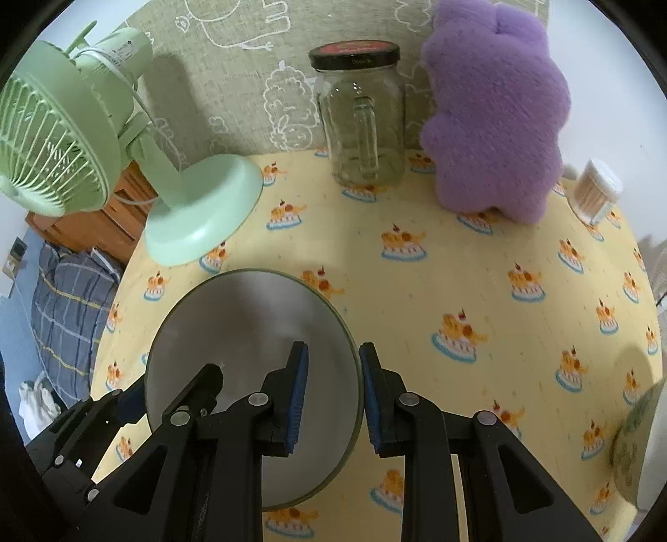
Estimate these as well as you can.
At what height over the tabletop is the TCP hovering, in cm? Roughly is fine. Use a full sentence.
The tool tip's height over the tabletop is 5 cm.
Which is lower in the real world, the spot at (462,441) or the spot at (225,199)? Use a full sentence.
The one that's lower is the spot at (225,199).
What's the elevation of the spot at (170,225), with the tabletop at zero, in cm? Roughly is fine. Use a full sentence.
Relative to the tabletop, the height of the spot at (170,225) is 2 cm.
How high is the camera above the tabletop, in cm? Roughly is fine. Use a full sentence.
The lens's height over the tabletop is 18 cm.
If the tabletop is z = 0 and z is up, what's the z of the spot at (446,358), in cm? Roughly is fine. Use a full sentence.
The spot at (446,358) is 0 cm above the tabletop.
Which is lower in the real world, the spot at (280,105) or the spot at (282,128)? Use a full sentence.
Of the spot at (280,105) and the spot at (282,128), the spot at (282,128) is lower.
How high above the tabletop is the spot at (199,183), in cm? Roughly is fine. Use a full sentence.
Relative to the tabletop, the height of the spot at (199,183) is 2 cm.
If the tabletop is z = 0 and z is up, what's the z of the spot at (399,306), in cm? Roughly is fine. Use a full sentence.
The spot at (399,306) is 0 cm above the tabletop.
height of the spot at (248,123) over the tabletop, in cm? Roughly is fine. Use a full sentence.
The spot at (248,123) is 5 cm above the tabletop.
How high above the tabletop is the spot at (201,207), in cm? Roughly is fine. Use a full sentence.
Relative to the tabletop, the height of the spot at (201,207) is 2 cm.
